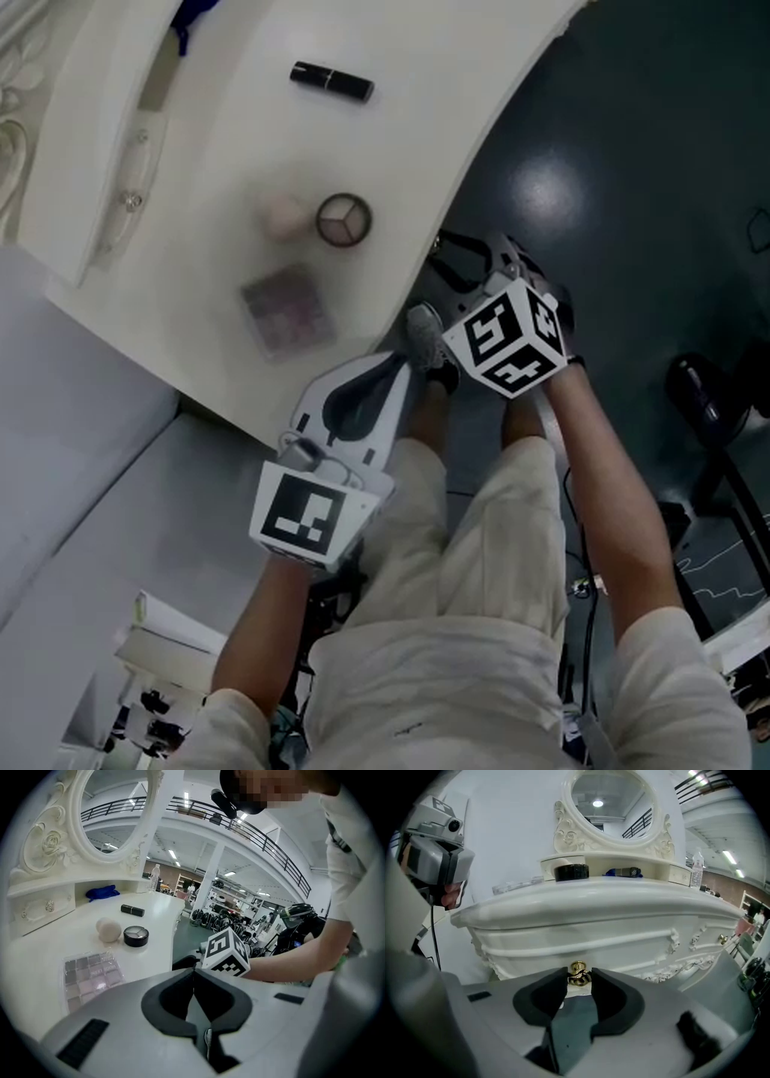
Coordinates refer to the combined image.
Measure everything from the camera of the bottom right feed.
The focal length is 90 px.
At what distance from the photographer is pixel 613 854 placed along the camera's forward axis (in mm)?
272

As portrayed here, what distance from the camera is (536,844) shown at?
0.35 meters

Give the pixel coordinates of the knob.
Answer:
(577, 970)

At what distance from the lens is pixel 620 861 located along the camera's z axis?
35.6cm

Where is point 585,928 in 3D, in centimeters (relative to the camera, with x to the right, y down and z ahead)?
(0.6, 0.4, 8.7)

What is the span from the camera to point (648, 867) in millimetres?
346

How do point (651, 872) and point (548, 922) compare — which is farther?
point (651, 872)

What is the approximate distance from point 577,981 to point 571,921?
69mm

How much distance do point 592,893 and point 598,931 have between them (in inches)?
1.70

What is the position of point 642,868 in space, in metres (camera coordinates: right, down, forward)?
(0.311, -0.274, 0.352)

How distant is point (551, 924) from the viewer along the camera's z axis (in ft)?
0.27

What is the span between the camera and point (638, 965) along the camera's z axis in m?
0.11

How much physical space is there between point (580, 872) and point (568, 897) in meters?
0.06

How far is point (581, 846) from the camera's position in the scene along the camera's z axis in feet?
1.15

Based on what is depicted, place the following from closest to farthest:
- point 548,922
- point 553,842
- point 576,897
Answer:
1. point 576,897
2. point 548,922
3. point 553,842

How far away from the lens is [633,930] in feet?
0.31

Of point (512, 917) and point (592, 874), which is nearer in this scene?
point (512, 917)

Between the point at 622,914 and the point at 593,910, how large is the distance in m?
0.04
